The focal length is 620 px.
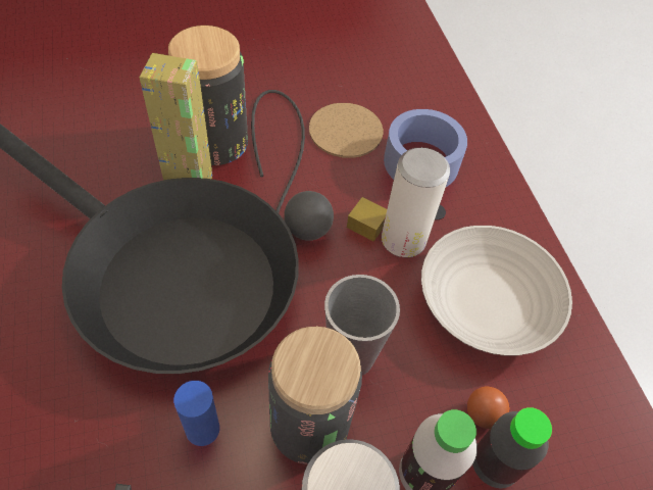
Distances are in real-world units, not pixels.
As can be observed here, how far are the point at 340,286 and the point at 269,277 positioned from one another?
0.14 meters

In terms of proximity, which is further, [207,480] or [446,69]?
[446,69]

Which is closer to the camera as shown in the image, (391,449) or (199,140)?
(391,449)

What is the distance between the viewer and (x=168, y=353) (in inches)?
24.83

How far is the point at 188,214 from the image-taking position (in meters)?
0.73

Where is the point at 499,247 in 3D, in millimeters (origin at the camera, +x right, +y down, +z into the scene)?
(199, 3, 715)

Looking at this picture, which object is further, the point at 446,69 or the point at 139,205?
the point at 446,69

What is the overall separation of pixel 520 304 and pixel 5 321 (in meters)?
0.55

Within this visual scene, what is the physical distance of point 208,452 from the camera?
1.906 feet

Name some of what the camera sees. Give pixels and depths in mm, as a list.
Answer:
- bottle [512, 447]: 515 mm
- ball [487, 406]: 584 mm
- cup [362, 314]: 622 mm
- jar [217, 88]: 679 mm

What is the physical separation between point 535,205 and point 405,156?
23.8cm

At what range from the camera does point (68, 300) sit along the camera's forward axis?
0.61m

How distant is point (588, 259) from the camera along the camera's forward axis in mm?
1532

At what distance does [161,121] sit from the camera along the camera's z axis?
0.66 m

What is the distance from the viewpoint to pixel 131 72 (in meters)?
0.87

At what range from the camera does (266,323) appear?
25.08 inches

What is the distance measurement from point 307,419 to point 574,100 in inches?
66.24

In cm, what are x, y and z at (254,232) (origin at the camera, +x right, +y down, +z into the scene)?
(-8.3, -1.5, 71.4)
